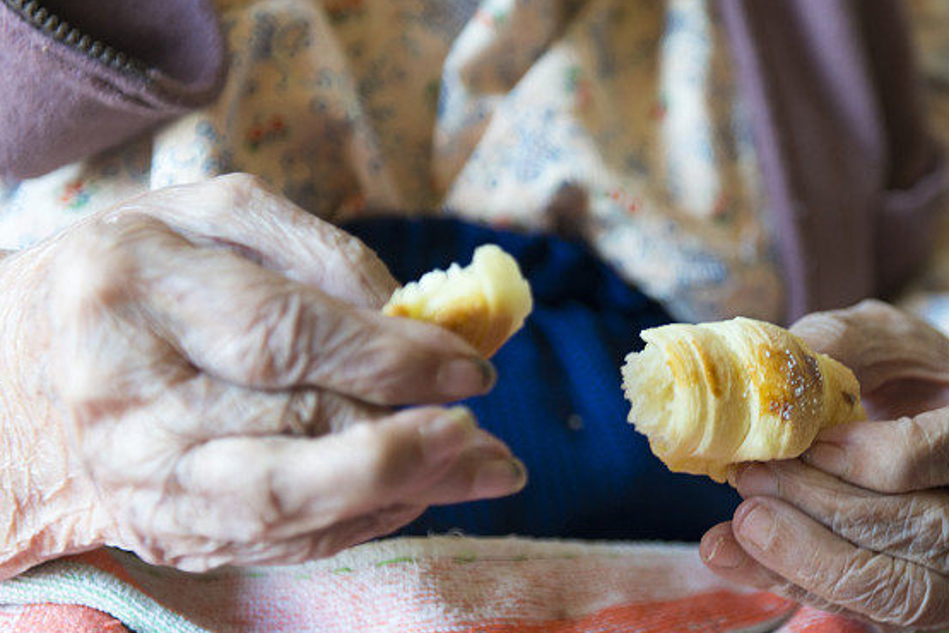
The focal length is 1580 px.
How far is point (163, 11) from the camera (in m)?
0.464
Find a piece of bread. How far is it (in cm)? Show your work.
Position in the image: (734, 394)
Endpoints: (624, 394), (859, 396)
Size in the image = √((859 − 624)² + (396 − 394)²) = 235 px
Physical size ≈ 6.0 cm
Distance = focal length × physical size ÷ size in the image = 1580 × 6.0 ÷ 235 = 40.3 cm
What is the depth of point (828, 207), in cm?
58.2
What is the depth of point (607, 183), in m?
0.535
